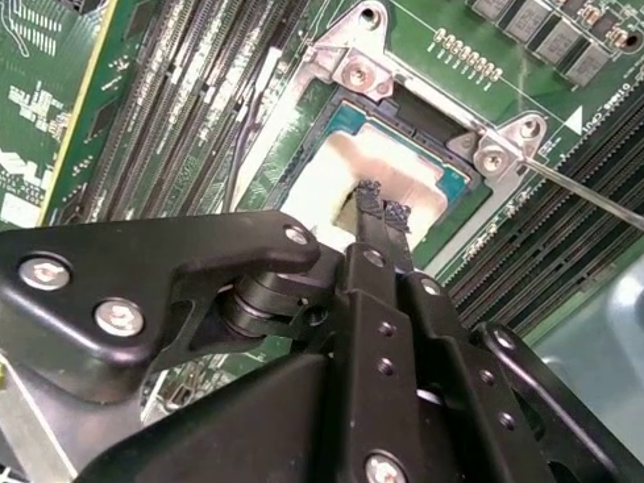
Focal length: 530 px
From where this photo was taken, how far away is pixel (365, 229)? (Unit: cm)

About 13.9 cm.

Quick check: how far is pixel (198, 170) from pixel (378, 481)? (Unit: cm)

Best guess: 12.4 cm.

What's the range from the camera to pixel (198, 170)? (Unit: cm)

I'd estimate 16.4 cm.

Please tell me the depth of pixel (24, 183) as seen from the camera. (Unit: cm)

The camera is 17.4 cm from pixel (24, 183).

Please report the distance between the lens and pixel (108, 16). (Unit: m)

0.112 m from the camera.

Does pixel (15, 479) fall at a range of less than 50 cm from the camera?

yes

